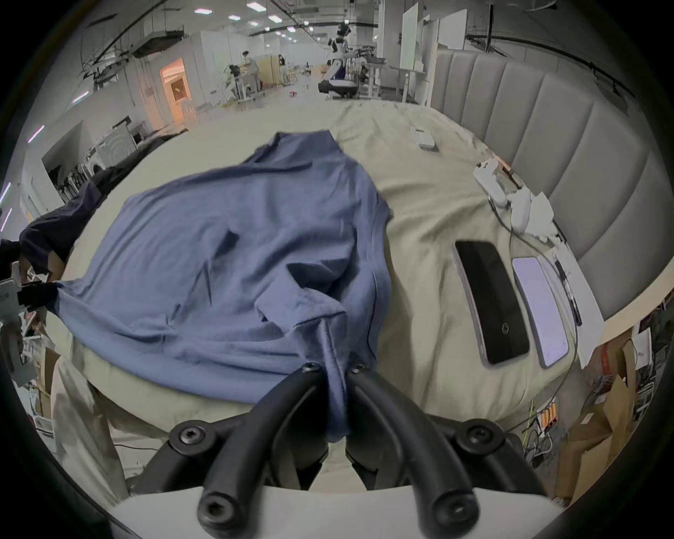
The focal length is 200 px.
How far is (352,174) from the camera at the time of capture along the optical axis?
0.990 ft

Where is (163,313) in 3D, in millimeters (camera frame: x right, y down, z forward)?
(-215, 54, 181)

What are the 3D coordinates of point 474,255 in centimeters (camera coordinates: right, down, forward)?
(18.0, -1.9, 22.1)

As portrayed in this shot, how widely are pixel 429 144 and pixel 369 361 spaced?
1.571ft

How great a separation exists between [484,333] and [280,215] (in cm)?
29.5

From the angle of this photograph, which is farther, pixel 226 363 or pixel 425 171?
pixel 425 171

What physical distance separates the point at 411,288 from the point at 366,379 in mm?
147

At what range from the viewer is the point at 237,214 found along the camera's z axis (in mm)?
275

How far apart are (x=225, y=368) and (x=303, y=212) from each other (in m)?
0.215

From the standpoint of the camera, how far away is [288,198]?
287 mm

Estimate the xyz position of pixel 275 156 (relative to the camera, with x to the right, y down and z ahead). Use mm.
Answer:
(-123, -223, 340)

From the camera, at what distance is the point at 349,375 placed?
0.082 meters

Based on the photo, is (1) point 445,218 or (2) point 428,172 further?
(2) point 428,172

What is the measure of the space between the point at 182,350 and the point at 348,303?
17.8cm

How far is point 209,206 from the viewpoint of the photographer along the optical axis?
28.9cm

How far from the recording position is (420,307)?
19.3 cm

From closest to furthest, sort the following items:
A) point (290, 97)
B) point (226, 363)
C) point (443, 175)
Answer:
point (226, 363) < point (443, 175) < point (290, 97)

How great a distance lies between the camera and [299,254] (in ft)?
0.729

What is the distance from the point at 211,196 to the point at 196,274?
0.570 feet

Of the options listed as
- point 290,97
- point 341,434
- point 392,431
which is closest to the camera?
point 392,431

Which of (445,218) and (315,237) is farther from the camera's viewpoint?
(445,218)

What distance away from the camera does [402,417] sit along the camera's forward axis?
0.172 feet

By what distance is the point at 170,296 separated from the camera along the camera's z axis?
0.197 m
